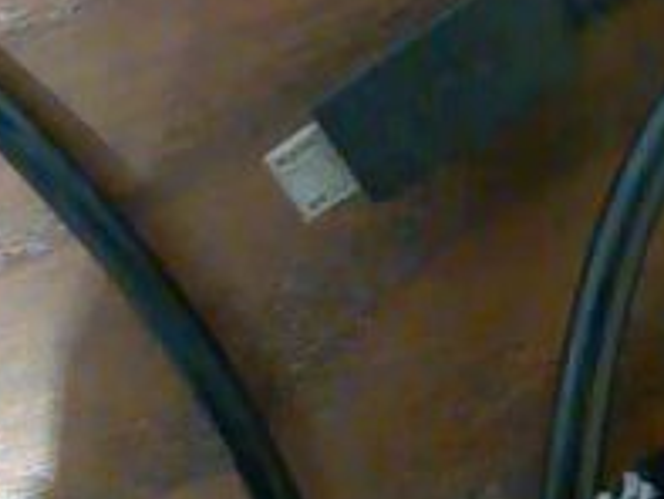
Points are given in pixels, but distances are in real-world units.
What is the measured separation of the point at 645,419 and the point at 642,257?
1.6 centimetres

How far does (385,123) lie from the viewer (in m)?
0.09

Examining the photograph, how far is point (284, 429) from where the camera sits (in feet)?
0.34

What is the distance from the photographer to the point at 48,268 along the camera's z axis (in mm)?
105

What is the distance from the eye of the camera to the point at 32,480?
108 millimetres

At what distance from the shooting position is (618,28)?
0.10 meters

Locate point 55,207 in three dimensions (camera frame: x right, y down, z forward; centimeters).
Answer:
(-2.6, -0.4, 10.2)

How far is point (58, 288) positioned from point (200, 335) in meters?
0.01

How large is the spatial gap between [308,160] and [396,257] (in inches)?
0.47

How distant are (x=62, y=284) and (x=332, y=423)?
29mm

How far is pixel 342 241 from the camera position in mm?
102

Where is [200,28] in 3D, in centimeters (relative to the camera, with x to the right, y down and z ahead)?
(-1.2, -2.1, 10.0)

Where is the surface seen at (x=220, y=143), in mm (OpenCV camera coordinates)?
(-10, -10, 102)

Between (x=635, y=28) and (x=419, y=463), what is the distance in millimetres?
44

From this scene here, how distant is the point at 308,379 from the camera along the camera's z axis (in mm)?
104

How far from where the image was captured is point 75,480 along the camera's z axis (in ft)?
0.35

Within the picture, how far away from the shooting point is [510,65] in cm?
9.3
